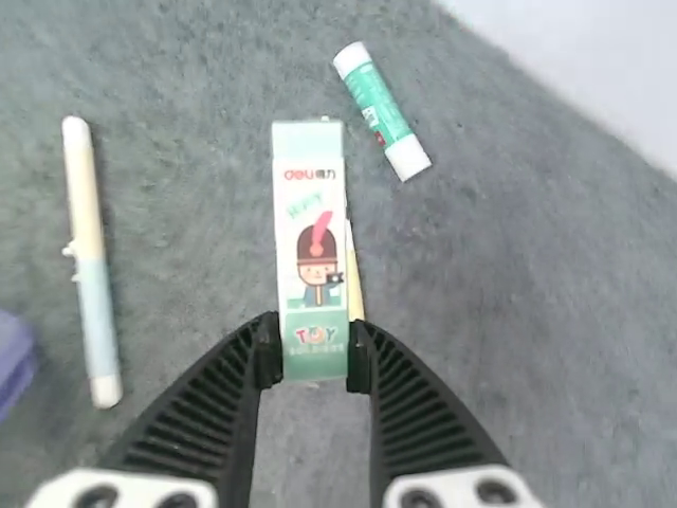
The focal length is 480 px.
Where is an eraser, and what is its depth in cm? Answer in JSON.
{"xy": [308, 243], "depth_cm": 12.6}
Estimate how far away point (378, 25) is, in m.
0.30
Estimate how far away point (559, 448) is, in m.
0.29
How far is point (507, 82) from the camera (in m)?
0.31
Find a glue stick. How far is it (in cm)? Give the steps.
Pixel: (381, 108)
Opposite edges: (344, 48), (416, 173)
Span in the image = √((416 - 344)² + (173 - 48)²) = 144 px
True span ≈ 8.5 cm
Distance from the camera = focal length × true span / span in the image = 480 × 8.5 / 144 = 28.3 cm
